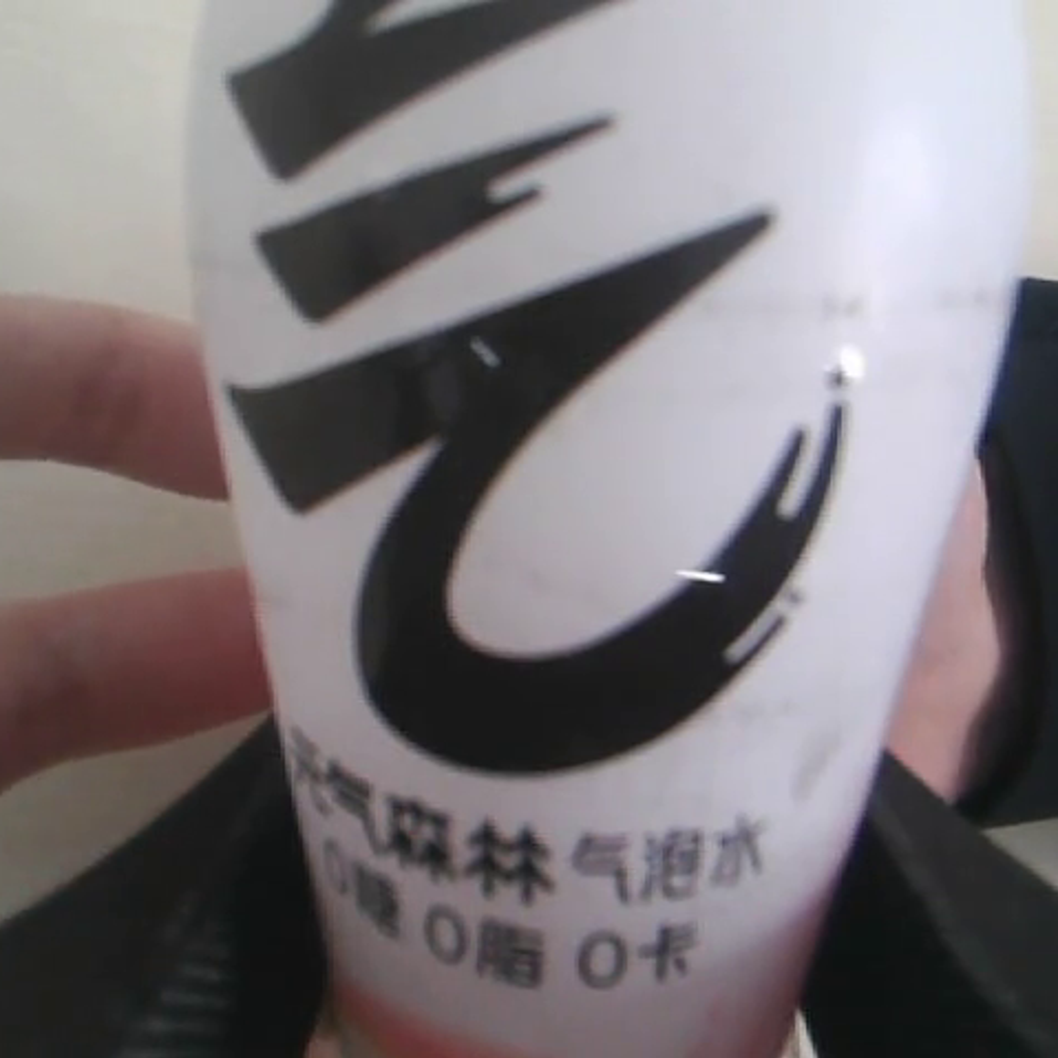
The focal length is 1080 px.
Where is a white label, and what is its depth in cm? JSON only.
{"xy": [590, 509], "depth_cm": 6.1}
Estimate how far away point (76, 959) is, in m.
0.067
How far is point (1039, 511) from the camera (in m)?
0.173
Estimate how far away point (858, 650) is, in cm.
7.0
